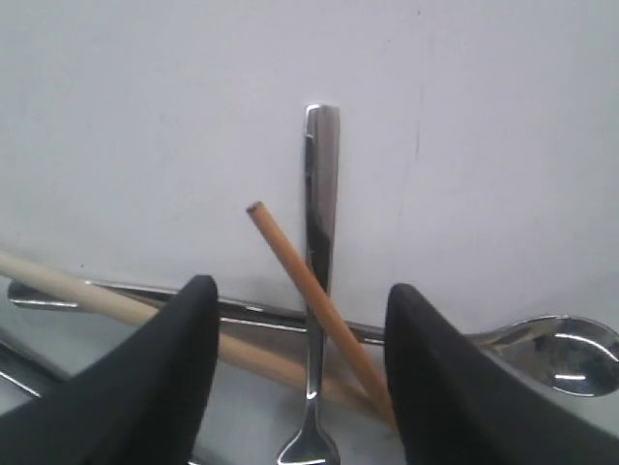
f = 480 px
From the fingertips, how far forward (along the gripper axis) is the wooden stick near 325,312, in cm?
Roughly 2.6 cm.

